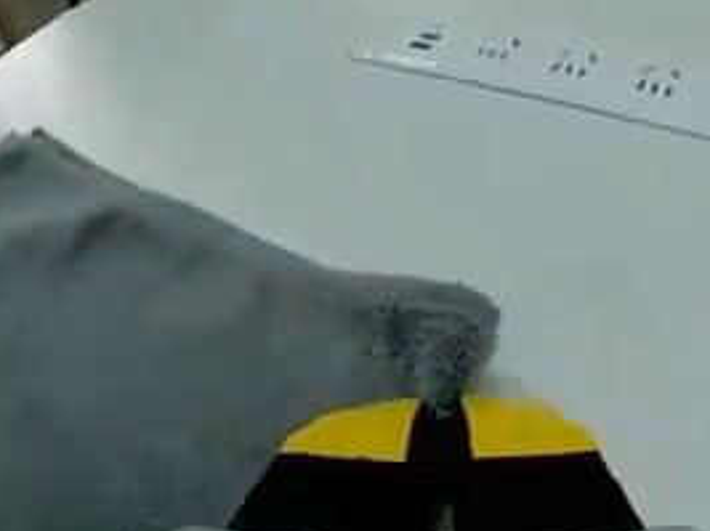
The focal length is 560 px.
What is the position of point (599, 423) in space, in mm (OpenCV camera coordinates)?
(63, 45, 137)

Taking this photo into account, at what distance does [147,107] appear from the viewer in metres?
0.318

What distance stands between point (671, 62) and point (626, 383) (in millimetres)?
168

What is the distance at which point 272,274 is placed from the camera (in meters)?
0.192

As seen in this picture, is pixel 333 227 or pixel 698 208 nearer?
pixel 698 208

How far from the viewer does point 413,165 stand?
8.74 inches

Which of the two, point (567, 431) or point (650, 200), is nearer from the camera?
point (567, 431)

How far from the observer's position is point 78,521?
14.1 cm

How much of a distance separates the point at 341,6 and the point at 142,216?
0.679 feet

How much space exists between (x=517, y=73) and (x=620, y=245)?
115mm

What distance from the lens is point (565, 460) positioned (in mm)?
88

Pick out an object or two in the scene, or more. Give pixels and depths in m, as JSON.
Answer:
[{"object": "white power strip", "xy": [650, 91], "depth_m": 0.213}, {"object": "towel", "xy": [49, 378], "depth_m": 0.188}]

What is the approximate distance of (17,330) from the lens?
0.211 m

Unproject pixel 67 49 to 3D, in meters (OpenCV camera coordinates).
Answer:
(-0.275, -0.185, 0.448)

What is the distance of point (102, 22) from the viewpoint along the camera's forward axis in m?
0.472

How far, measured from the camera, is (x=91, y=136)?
314 millimetres

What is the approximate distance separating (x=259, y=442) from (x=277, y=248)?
0.256 ft

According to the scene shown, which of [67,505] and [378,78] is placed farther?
[378,78]
